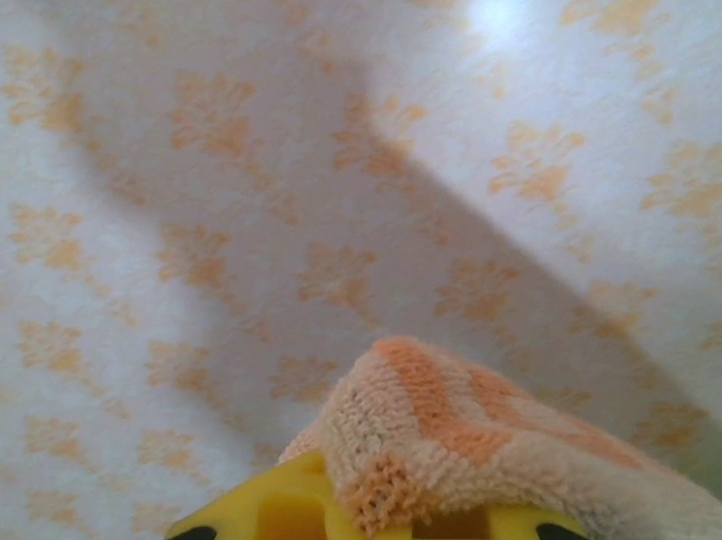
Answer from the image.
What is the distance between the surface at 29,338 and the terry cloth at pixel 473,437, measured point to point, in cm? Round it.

40 centimetres

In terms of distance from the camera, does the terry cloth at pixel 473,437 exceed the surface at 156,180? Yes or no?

no

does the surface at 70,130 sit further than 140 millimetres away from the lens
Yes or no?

yes

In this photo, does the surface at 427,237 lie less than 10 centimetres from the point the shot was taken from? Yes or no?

no

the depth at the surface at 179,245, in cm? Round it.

34 centimetres

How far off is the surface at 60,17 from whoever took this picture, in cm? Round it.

28 centimetres

